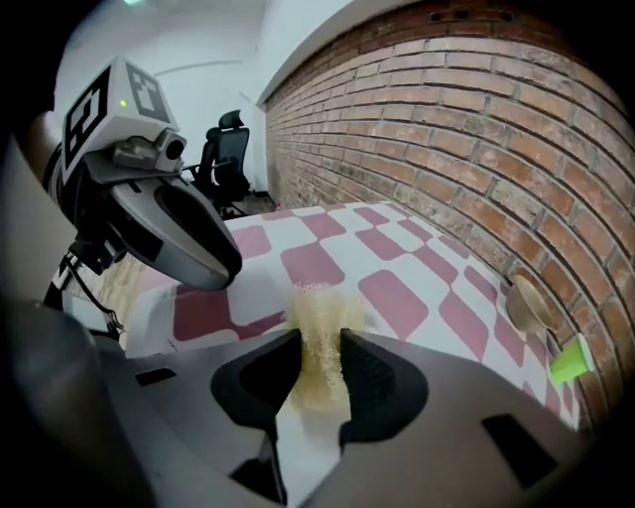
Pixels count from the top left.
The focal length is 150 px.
**Which sits closer to the camera, the office chair seen at [224, 149] or the sponge seen at [320, 333], in this frame?**
the sponge

**How far does pixel [389, 198] lie from the point of view of this shot?**
roughly 46.3 cm

**How far back from the lens is pixel [384, 225]?**
roughly 31.1 cm

**Distance from camera: which is greater, pixel [383, 296] or pixel [290, 150]?**
pixel [290, 150]

**Compute the depth of pixel [257, 315] in camera coordinates.**
roughly 13.8 cm

**how far the office chair seen at [224, 149] from the sponge seen at [320, 333]**
roughly 191.6 cm

**In the actual world, pixel [440, 338] is how far from pixel [383, 296]?**
roughly 8.4 cm

**How far are pixel [389, 198] and pixel [257, 315] from each other?**
roughly 50.9 cm

